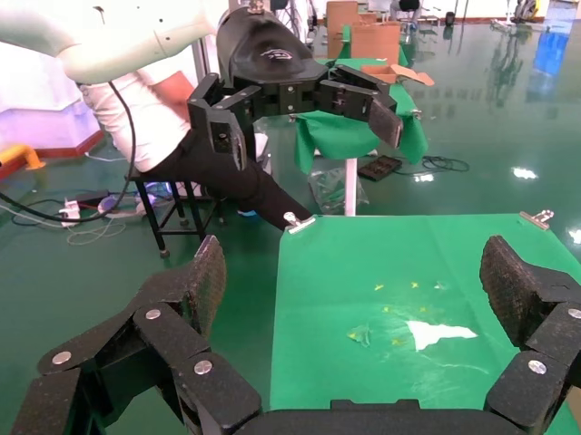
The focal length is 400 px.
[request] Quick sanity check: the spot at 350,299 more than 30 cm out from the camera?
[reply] yes
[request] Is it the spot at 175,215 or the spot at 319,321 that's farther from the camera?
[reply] The spot at 175,215, by depth.
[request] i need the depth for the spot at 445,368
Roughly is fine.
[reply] It's 52 cm away.
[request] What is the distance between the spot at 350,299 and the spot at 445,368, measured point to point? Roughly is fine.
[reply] They're about 18 cm apart.
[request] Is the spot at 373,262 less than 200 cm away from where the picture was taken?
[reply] yes
